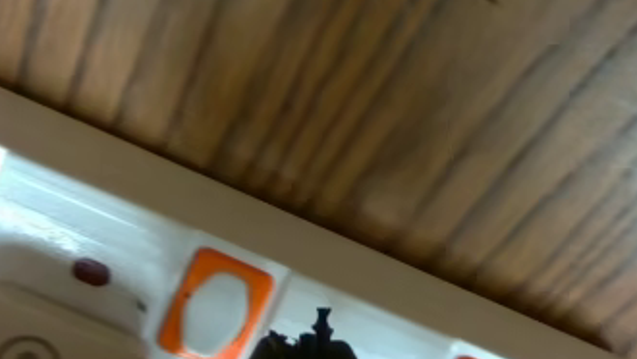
Query: How far is the point at (107, 20) from me, looking through this camera?
A: 0.11 meters B: 0.16 meters
Result: A
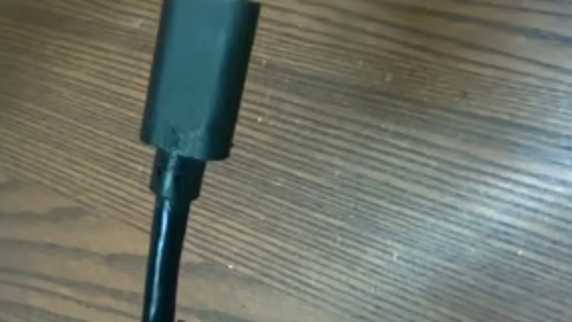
Query: How far is the point at (381, 77) from me, looking through this camera?
A: 0.27 meters B: 0.19 meters
Result: A
